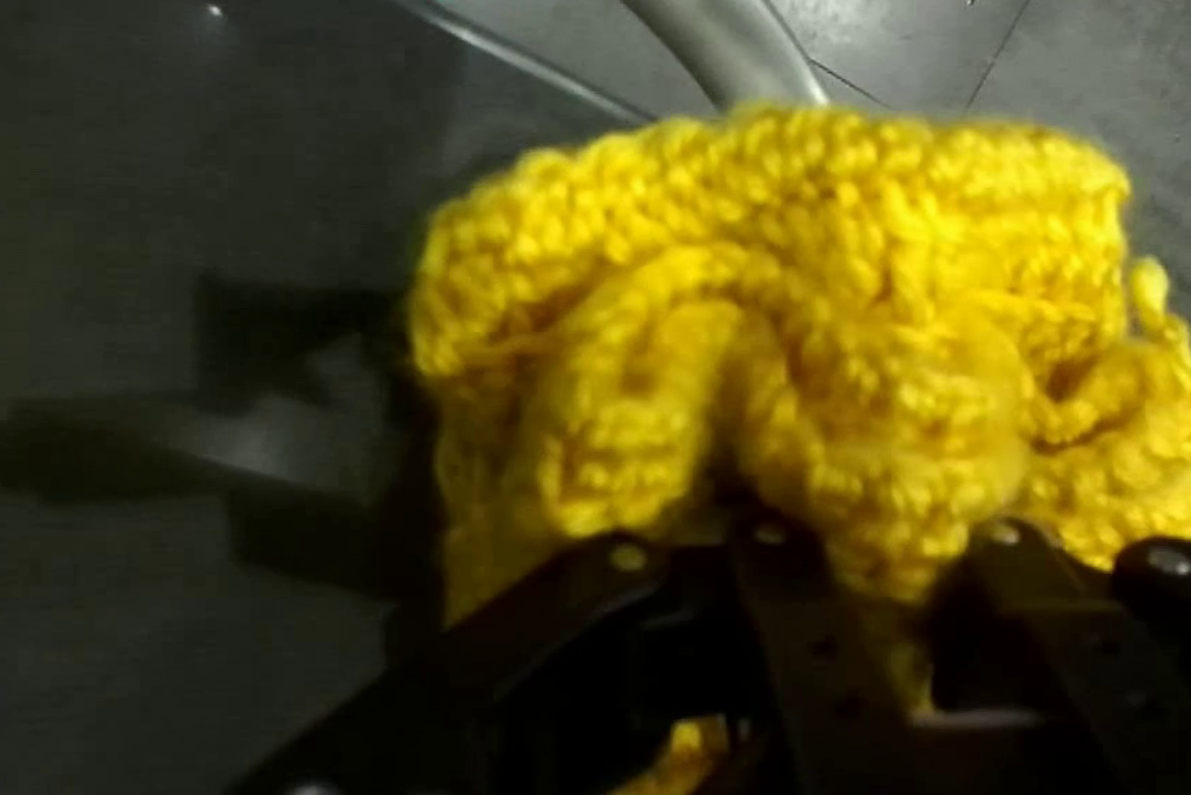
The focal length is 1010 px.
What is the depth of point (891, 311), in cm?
12.9
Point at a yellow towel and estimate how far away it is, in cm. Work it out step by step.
Pixel: (817, 302)
Opposite edges: (818, 110), (823, 539)
Span in pixels = sqrt((823 - 818)^2 + (539 - 110)^2) = 429 px
Actual span: about 5.7 cm
Depth = focal length * actual span / span in pixels = 1010 * 5.7 / 429 = 13.4 cm
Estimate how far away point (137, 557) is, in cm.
14.7
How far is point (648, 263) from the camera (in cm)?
13.3
